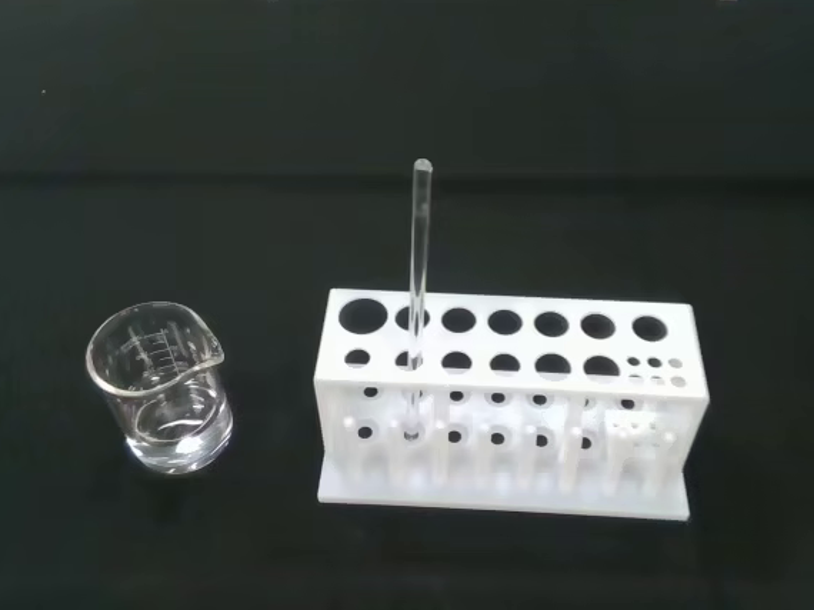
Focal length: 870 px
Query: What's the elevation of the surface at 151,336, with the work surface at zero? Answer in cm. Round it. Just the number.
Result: 7
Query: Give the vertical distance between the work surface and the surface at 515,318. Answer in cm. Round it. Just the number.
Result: 8
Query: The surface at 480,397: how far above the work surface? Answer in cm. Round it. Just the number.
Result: 7
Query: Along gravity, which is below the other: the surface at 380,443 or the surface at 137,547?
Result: surface at 137,547
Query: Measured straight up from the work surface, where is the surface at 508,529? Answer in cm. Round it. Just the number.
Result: 0
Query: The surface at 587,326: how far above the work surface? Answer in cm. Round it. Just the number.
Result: 8
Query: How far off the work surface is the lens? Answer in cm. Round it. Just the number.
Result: 51
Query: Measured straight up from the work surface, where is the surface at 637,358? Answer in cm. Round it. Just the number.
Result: 9
